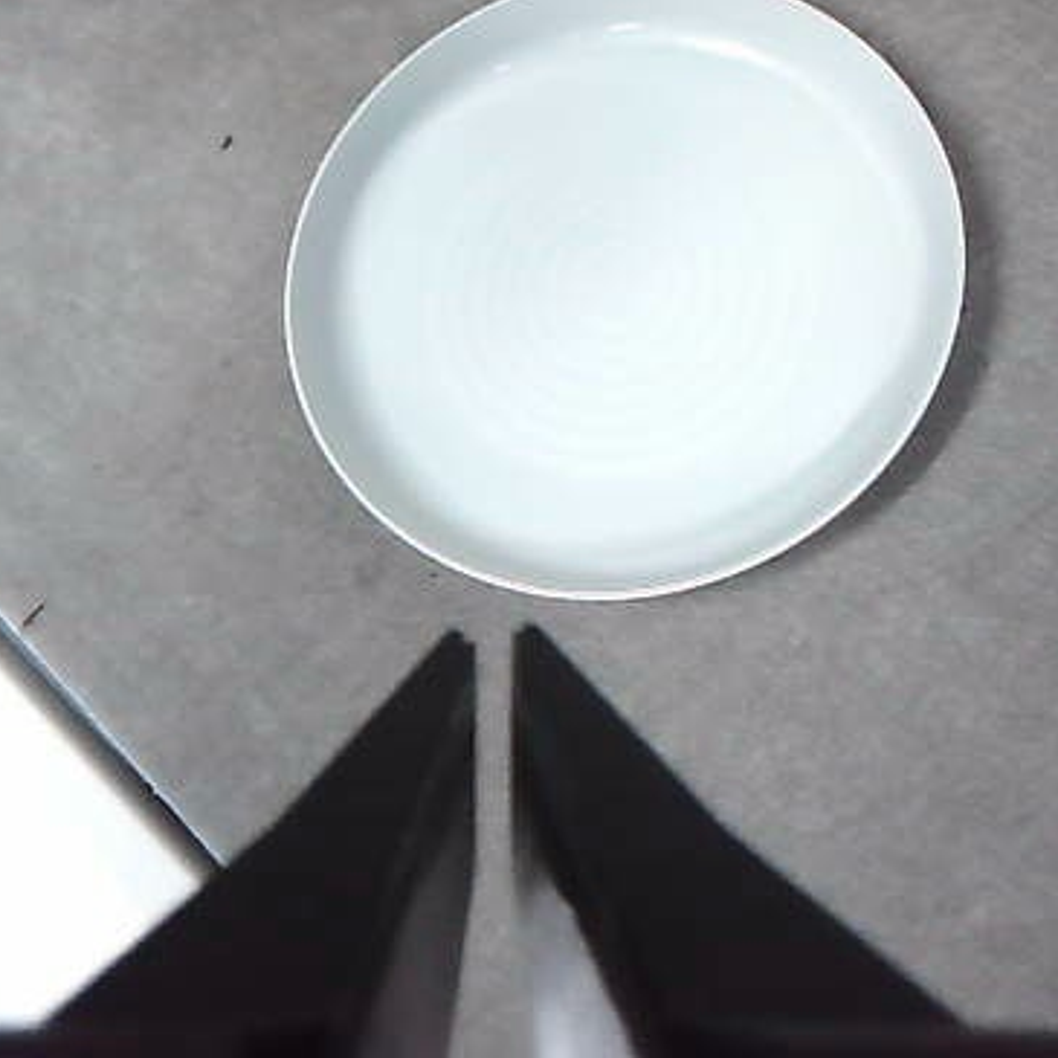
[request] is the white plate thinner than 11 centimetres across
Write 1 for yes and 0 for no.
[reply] 0
